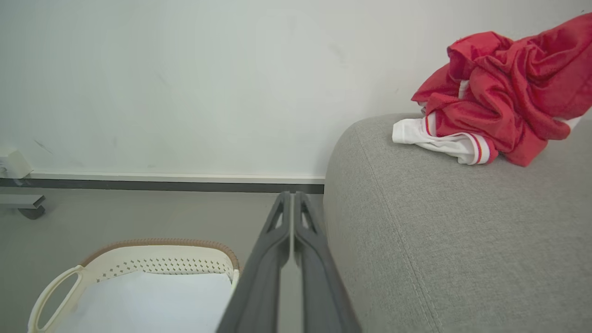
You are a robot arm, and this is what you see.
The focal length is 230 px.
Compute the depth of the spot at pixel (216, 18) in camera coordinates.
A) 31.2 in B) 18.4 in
B) 18.4 in

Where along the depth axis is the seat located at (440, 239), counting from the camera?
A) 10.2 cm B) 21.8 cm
B) 21.8 cm

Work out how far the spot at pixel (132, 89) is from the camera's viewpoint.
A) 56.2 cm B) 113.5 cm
A) 56.2 cm

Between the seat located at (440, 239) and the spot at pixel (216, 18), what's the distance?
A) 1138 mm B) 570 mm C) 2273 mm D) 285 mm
B) 570 mm

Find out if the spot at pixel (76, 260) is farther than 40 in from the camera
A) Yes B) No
B) No

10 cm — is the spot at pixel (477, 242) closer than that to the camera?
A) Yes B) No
B) No

